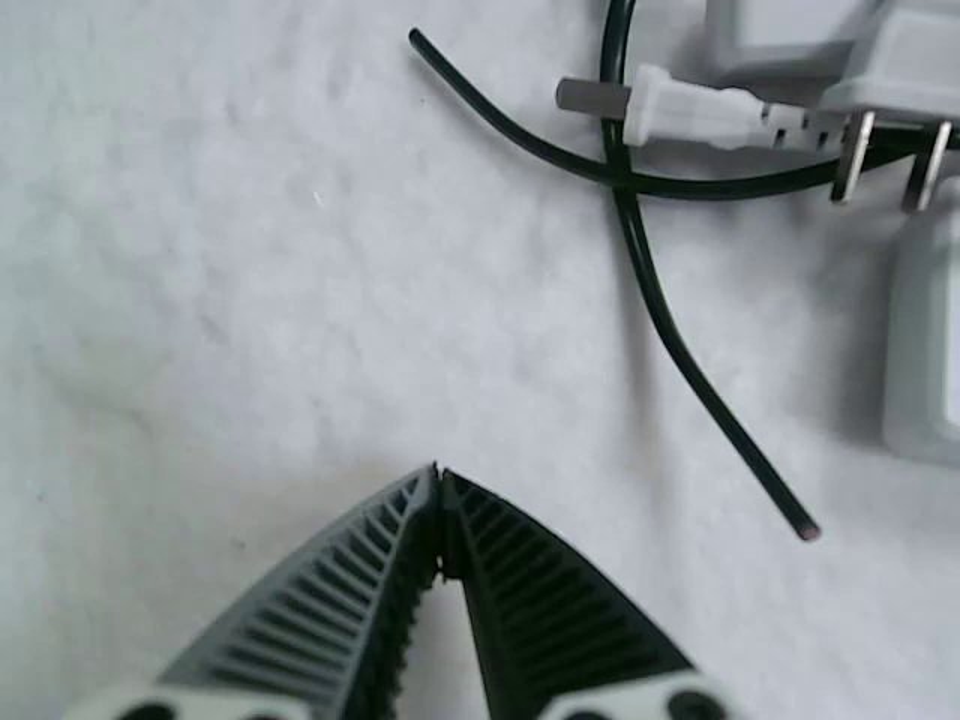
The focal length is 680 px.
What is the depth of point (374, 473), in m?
0.145
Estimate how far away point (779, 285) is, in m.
0.138
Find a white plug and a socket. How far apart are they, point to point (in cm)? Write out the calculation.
White plug: at (698, 113), depth ≈ 12.6 cm
Socket: at (923, 345), depth ≈ 12.1 cm
Offset across the image ≈ 5.8 cm
Depth offset = 12.6 − 12.1 = 0.5 cm
Distance = √(offset across the image² + depth offset²) = √(5.8² + 0.5²) = 5.8 cm
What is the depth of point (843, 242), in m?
0.138
